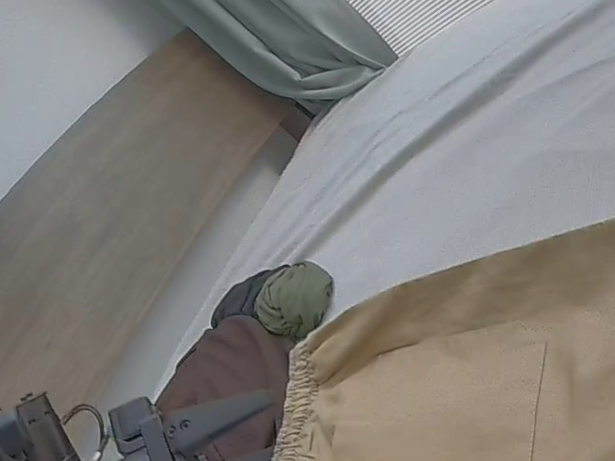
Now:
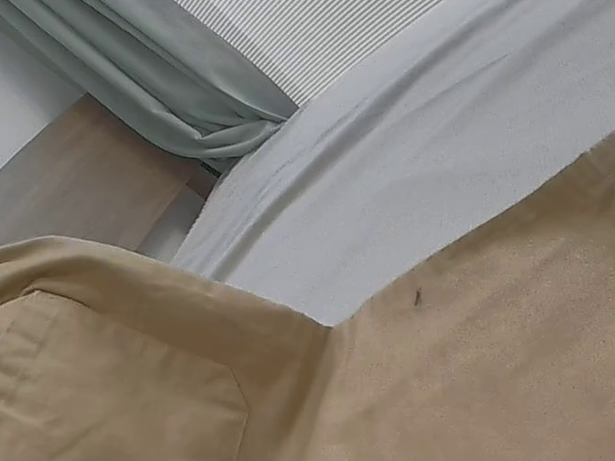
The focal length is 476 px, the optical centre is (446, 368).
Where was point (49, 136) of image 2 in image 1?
[148, 67]
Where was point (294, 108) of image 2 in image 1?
[394, 57]
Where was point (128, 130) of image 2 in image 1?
[227, 67]
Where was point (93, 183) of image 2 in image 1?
[193, 117]
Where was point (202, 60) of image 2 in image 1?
[306, 3]
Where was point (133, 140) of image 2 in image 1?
[231, 77]
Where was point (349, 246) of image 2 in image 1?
[503, 204]
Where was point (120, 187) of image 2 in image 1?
[218, 122]
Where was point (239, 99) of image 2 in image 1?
[340, 44]
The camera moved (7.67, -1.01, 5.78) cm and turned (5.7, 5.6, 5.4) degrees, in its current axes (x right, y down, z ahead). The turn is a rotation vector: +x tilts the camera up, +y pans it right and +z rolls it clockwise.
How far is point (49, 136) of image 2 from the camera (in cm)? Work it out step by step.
In image 1: (148, 67)
Lens distortion: too large to triangulate
Depth ≈ 90.2 cm
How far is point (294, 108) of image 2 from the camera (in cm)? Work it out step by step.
In image 1: (394, 57)
Lens distortion: too large to triangulate
Depth ≈ 119.3 cm
